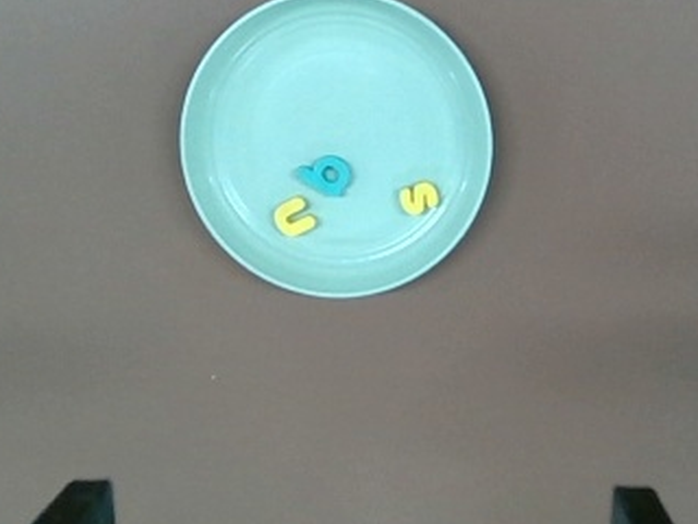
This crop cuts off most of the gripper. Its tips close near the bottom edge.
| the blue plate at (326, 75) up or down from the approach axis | up |
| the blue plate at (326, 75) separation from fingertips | 412 mm |
